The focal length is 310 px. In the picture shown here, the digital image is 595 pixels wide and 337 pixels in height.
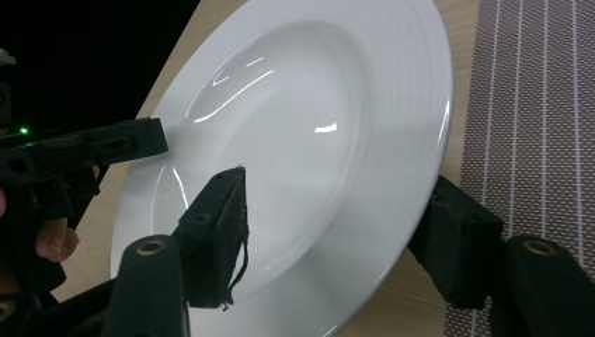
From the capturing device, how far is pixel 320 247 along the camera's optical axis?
0.09m

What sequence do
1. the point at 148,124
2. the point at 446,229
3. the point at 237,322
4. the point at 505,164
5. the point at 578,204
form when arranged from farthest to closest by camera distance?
the point at 148,124
the point at 505,164
the point at 578,204
the point at 237,322
the point at 446,229

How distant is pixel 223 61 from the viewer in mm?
206

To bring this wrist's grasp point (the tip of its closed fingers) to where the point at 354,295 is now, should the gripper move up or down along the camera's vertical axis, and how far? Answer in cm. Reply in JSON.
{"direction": "down", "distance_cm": 2.6}

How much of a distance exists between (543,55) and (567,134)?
5.6 centimetres

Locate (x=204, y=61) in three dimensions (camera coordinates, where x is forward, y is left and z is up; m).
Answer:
(0.218, 0.066, 0.077)

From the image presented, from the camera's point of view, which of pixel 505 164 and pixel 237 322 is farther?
pixel 505 164

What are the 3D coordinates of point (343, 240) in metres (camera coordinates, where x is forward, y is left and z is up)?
(0.088, -0.013, -0.021)

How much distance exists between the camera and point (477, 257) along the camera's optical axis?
68mm

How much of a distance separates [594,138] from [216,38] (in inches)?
8.91

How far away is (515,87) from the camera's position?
0.18 m

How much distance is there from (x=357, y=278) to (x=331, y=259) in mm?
11

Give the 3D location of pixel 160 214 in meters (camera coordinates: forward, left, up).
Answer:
(0.199, 0.089, -0.030)

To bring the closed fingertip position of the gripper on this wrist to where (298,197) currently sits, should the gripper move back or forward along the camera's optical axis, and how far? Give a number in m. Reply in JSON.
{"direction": "forward", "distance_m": 0.042}

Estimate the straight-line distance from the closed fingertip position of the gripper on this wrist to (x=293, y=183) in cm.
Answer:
5.0

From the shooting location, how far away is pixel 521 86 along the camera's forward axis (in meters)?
0.18

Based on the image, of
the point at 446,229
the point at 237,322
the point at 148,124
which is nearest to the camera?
the point at 446,229

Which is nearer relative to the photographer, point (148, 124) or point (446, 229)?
point (446, 229)

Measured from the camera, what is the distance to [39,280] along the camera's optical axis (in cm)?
20.3

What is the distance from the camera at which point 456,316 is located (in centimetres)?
14.9

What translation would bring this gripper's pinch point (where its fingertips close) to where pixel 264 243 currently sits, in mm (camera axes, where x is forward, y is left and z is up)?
(33, 24, -29)

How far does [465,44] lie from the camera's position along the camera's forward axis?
0.21m

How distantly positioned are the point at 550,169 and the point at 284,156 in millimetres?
138

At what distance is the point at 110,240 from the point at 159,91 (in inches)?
9.96

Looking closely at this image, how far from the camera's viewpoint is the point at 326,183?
0.14 metres

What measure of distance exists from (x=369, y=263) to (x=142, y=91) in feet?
2.20

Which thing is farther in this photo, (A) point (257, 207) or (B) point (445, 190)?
(A) point (257, 207)
